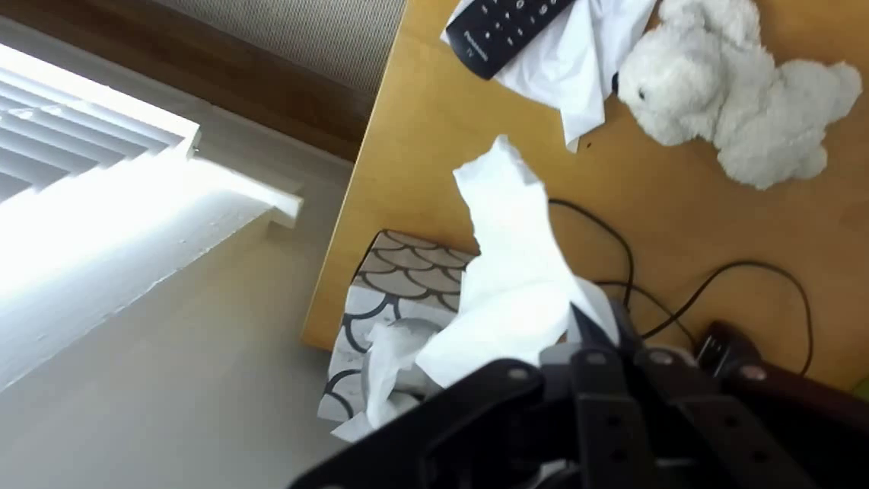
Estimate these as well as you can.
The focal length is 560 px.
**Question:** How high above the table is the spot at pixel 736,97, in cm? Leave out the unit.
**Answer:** 6.0

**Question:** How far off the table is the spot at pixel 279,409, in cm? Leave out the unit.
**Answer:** 6.3

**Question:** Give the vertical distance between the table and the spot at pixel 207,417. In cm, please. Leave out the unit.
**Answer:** 9.7

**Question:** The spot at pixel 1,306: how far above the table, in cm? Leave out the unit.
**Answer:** 11.6

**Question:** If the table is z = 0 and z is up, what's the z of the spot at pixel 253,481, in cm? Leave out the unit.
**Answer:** 14.7

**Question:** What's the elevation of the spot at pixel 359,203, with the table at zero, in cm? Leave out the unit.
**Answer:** 0.0

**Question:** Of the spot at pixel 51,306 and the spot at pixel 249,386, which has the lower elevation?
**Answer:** spot at pixel 249,386

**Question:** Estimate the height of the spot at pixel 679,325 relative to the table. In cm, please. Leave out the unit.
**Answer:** 0.0

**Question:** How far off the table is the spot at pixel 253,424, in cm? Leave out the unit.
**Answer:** 9.1

